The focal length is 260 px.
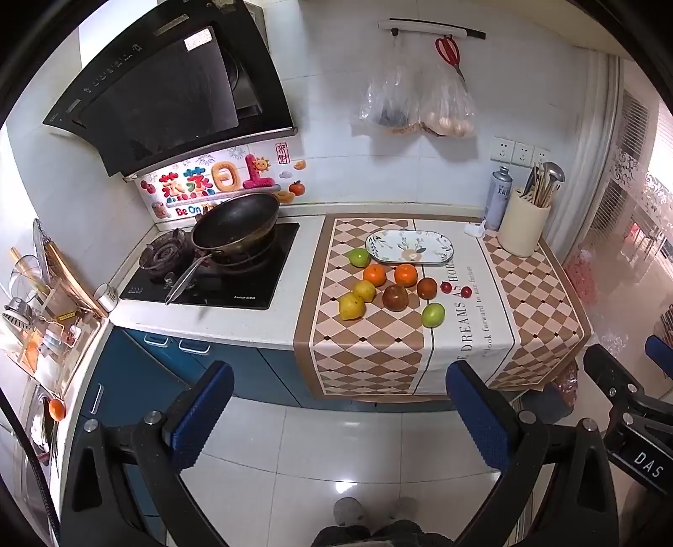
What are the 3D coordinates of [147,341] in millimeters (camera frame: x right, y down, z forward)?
(-668, 193, 703)

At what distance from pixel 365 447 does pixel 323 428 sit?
0.761 ft

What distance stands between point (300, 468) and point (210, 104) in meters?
1.438

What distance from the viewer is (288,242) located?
86.9 cm

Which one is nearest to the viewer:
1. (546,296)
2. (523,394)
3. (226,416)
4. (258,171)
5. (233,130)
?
(546,296)

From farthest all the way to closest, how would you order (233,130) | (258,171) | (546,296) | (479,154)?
1. (258,171)
2. (479,154)
3. (233,130)
4. (546,296)

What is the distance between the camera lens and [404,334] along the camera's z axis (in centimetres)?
59.0

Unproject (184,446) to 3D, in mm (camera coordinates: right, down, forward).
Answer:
(-53, 56, 65)

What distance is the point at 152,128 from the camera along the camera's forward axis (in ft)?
1.735

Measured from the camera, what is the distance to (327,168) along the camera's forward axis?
843mm

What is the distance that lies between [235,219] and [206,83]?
19.59 inches

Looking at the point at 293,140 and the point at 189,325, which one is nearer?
the point at 189,325

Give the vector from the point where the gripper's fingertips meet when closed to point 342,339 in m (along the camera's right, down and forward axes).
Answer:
(0.008, 0.090, 0.466)

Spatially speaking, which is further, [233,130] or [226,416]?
[226,416]

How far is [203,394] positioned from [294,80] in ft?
2.817

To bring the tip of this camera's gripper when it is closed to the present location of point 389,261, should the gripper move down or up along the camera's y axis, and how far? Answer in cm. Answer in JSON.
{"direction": "up", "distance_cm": 10.7}

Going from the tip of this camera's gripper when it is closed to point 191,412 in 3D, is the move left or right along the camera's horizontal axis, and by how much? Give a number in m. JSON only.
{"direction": "left", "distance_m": 0.054}

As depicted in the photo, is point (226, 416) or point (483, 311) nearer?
point (483, 311)

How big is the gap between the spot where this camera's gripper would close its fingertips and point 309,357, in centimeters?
51.7

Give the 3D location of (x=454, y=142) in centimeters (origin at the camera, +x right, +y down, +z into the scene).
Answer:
(38.9, -48.1, 70.5)

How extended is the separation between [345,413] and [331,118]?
4.165 ft

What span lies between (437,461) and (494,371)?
675 millimetres

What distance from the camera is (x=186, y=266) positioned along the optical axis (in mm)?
849

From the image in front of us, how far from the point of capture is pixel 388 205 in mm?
923

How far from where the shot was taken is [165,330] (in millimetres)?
654

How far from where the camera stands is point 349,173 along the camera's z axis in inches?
33.52

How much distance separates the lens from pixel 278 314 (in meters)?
0.664
